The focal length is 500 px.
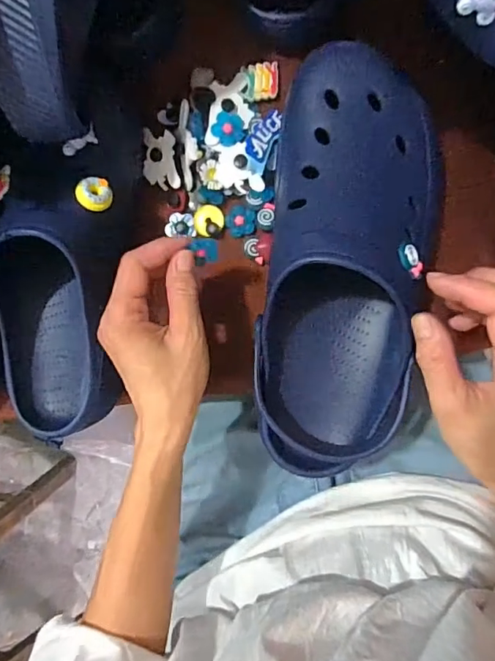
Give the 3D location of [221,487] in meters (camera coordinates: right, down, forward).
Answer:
(-0.026, 0.158, 0.500)

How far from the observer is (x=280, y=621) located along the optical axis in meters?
0.32

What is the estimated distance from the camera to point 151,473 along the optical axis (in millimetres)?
327

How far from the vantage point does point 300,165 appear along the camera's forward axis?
337 mm

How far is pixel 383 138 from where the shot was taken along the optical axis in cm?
33.4

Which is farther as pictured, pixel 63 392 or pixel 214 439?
pixel 214 439

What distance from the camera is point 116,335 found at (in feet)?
1.02

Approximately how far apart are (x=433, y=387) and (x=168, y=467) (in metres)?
0.17

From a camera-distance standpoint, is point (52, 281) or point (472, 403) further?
point (52, 281)

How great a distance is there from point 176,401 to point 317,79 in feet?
0.77

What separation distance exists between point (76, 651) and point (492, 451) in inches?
11.52

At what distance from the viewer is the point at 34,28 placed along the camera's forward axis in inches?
10.16

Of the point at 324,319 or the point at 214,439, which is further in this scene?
the point at 214,439

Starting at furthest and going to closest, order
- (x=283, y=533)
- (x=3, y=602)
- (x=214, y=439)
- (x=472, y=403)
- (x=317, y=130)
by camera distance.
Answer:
(x=3, y=602) > (x=214, y=439) > (x=283, y=533) > (x=317, y=130) > (x=472, y=403)

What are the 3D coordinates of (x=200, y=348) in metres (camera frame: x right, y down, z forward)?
(-0.030, 0.012, 0.321)

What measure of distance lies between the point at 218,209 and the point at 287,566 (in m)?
0.30

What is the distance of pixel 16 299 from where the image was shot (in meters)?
0.39

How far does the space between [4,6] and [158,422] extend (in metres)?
0.24

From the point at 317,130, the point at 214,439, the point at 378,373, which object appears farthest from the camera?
the point at 214,439

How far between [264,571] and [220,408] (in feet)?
0.52

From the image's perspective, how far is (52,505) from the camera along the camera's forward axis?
44.94 inches

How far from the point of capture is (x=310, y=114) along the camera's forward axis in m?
0.34

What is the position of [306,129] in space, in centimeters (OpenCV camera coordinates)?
(4.0, -13.6, 33.6)
